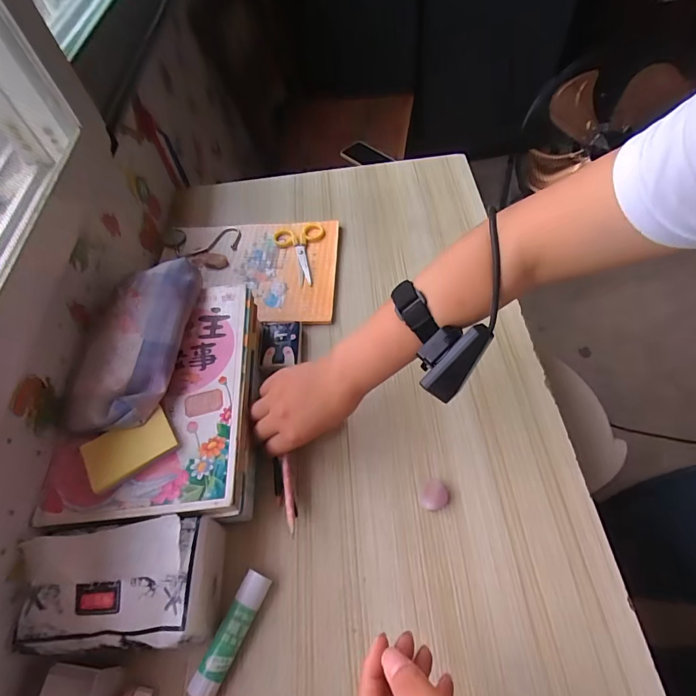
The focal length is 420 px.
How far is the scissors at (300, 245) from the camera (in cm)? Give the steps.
Edge pixels: (310, 222), (310, 286)
Actual span across the line of sight ≈ 9.1 cm
Span in the image = 286 − 222 = 64 px
Distance = focal length × actual span ÷ span in the image = 420 × 9.1 ÷ 64 = 59.7 cm
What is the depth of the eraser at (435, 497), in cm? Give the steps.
Edge pixels: (435, 478), (435, 511)
Actual span across the line of sight ≈ 3.3 cm
Span in the image = 511 − 478 = 33 px
Distance = focal length × actual span ÷ span in the image = 420 × 3.3 ÷ 33 = 42.0 cm
